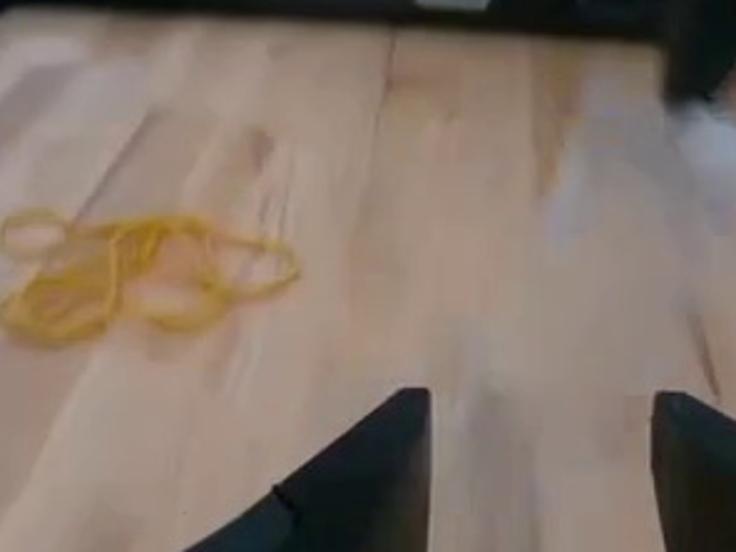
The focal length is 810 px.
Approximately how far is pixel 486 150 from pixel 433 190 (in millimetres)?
49

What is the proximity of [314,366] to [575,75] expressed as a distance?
0.29 metres

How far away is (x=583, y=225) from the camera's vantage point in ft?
1.26

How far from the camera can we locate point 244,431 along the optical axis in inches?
11.77

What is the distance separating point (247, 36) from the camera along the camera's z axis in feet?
1.81

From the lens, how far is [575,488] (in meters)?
0.27

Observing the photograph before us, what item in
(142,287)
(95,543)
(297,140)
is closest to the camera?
(95,543)

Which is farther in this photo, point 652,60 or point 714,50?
point 652,60

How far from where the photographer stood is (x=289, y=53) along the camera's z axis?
1.745ft

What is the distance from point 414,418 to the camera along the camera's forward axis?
9.5 cm

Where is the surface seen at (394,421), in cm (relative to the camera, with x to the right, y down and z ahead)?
(0.3, 1.7, 9.4)

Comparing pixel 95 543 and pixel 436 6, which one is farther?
pixel 436 6

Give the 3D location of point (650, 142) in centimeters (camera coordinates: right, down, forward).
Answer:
(16.0, -7.6, 44.1)

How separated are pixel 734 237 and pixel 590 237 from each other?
0.07 meters

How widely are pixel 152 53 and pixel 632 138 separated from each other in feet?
1.00

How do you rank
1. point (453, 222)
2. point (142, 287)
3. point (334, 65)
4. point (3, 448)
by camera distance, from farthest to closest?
point (334, 65) → point (453, 222) → point (142, 287) → point (3, 448)

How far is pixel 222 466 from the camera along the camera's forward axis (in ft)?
0.94

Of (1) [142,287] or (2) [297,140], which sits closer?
(1) [142,287]

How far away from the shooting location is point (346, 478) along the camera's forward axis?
3.06 inches

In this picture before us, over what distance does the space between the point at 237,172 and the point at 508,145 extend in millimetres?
146

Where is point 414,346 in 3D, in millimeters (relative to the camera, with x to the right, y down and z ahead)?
(20, 29, 327)

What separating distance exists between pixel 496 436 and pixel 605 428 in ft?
0.14

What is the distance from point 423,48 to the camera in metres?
0.53
